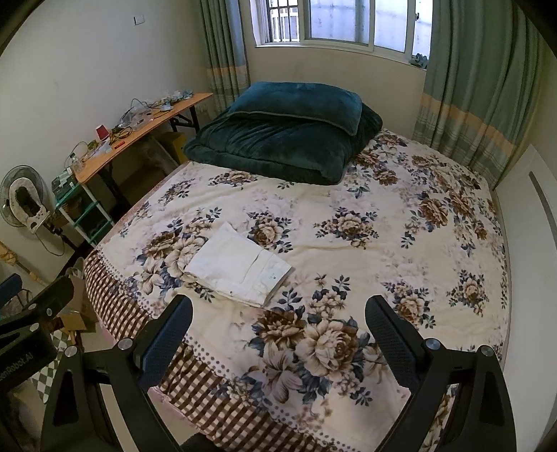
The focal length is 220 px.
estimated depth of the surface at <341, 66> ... 122.8cm
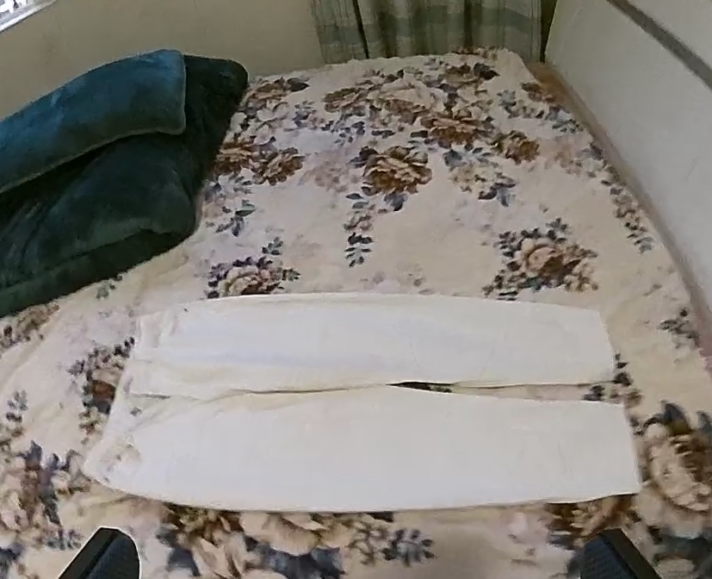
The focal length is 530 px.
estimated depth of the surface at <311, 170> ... 119.0cm
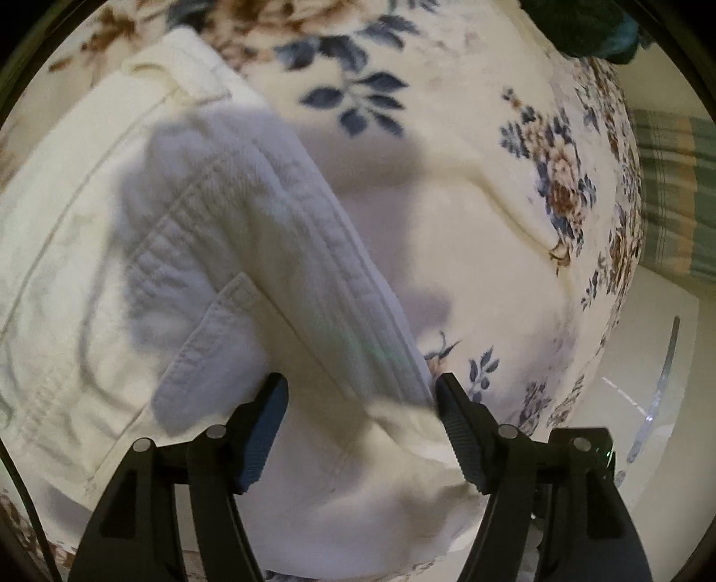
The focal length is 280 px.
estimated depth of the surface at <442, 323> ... 16.7cm
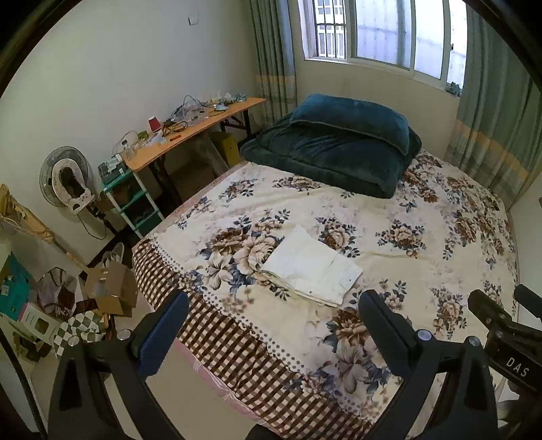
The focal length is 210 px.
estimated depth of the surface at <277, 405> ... 41.5cm
